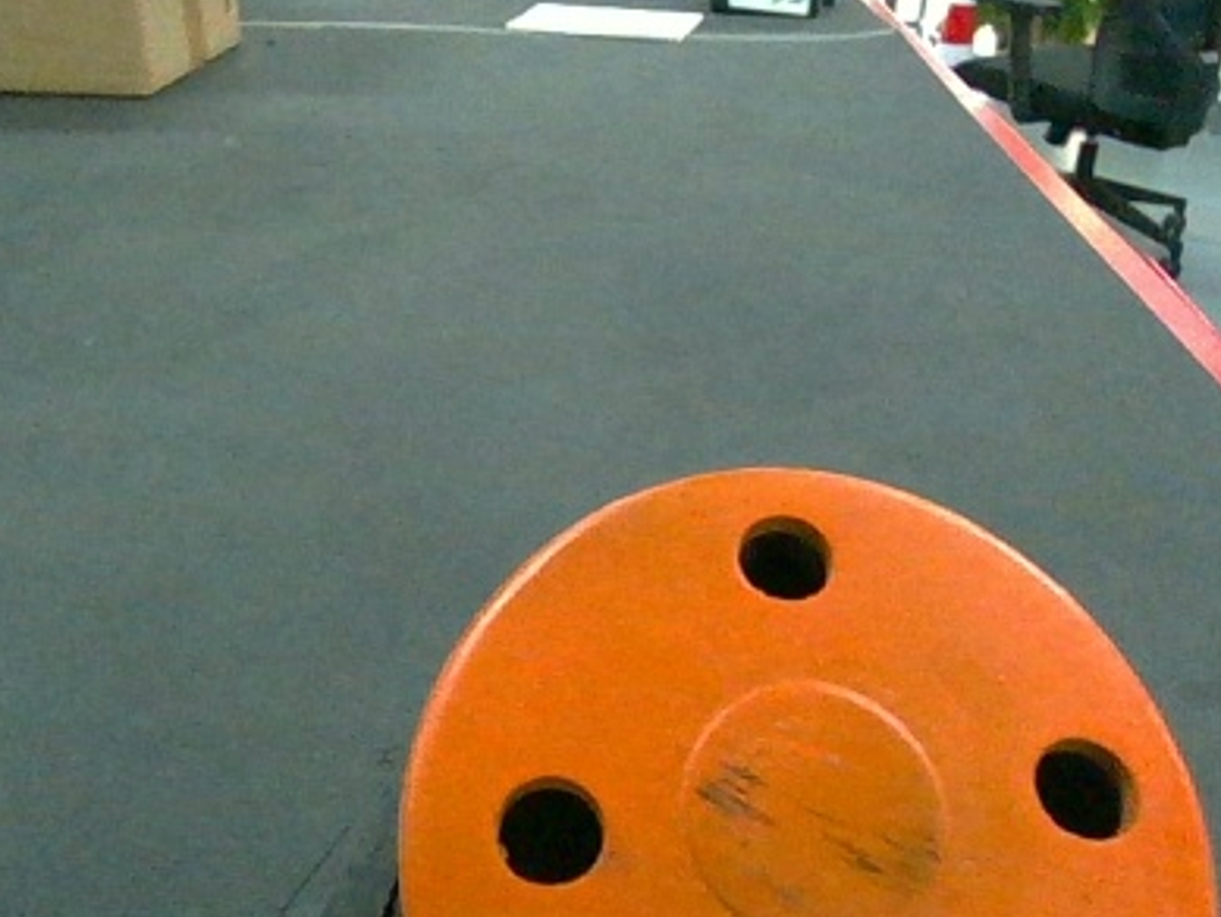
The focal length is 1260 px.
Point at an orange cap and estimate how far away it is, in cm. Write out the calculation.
Position in the image: (811, 840)
Edge pixels: (403, 849), (1206, 849)
Size in the image = 1206 - 403 = 803 px
Real size ~ 4.4 cm
Depth = focal length * real size / size in the image = 1260 * 4.4 / 803 = 6.9 cm
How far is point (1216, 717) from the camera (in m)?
0.442
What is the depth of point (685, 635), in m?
0.071
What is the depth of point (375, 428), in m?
0.612
